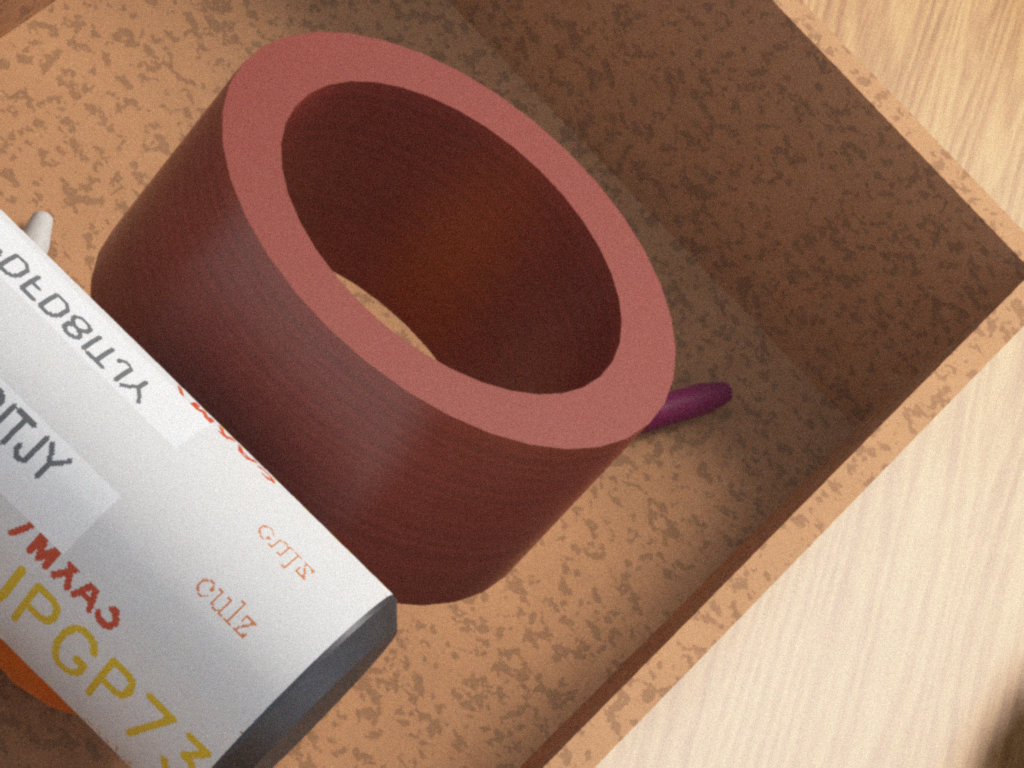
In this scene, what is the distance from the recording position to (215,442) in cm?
67.1

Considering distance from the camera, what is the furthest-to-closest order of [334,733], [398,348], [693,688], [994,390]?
1. [994,390]
2. [693,688]
3. [334,733]
4. [398,348]

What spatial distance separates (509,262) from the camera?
76.8cm

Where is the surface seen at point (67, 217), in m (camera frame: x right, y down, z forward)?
(-0.092, -0.035, 0.811)

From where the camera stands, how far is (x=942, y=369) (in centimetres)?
80.5

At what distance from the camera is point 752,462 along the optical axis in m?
0.866

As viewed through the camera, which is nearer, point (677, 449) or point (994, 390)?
point (677, 449)

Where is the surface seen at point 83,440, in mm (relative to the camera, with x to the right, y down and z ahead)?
(-72, 10, 658)

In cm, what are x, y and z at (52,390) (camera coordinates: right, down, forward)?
(-7.8, 0.1, 66.0)

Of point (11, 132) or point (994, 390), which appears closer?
point (11, 132)

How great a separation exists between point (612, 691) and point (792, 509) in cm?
6.7

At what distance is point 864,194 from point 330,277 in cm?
19.0

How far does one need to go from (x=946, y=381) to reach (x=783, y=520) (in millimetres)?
51

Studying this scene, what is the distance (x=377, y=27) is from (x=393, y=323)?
78 mm

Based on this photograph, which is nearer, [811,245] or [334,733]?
[334,733]

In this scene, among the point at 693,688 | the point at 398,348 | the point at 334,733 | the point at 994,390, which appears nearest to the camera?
the point at 398,348

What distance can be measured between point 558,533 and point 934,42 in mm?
202

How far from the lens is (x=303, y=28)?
86.7 centimetres

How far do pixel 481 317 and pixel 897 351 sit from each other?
0.130 metres

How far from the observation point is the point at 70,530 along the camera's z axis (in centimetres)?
65.5

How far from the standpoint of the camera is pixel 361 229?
2.543ft

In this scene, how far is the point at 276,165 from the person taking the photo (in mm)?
708

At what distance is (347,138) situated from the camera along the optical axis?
756mm
